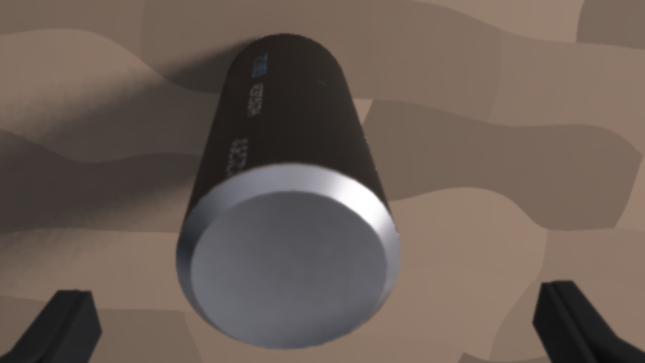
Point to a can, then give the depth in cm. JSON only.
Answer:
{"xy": [286, 205], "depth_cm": 12.0}

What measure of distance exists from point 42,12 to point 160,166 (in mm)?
78

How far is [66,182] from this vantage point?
0.855ft

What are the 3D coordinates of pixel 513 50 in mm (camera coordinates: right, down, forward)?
(85, -58, 245)

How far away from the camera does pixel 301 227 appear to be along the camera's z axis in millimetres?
122

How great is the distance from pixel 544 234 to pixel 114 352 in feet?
0.794

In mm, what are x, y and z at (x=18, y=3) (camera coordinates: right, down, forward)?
(-119, -70, 224)

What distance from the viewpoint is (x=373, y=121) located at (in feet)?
0.840

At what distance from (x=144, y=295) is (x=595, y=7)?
0.257 m

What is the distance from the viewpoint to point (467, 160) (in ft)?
0.881

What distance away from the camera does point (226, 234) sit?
0.122m

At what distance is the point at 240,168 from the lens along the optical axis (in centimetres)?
12.3

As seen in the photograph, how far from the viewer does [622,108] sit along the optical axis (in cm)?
26.1

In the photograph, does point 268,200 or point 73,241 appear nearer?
point 268,200

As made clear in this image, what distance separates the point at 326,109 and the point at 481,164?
13.7 cm

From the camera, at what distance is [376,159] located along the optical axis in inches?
10.44
